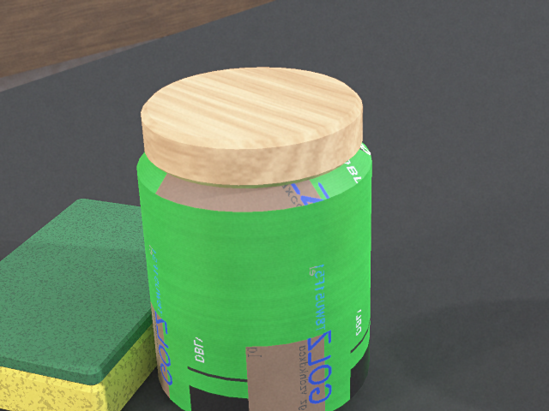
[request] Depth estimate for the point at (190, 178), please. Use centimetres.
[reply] around 28.1 centimetres
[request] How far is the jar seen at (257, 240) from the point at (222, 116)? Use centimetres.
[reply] around 3.8 centimetres
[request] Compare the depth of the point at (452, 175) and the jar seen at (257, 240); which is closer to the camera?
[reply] the jar seen at (257, 240)
